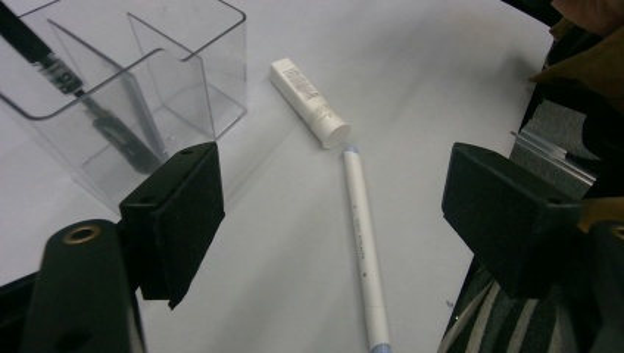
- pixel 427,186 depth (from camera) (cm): 25.5
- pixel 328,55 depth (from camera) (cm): 31.9
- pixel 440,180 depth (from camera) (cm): 26.0
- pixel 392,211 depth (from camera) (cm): 23.9
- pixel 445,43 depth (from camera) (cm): 35.5
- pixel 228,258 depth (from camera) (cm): 20.6
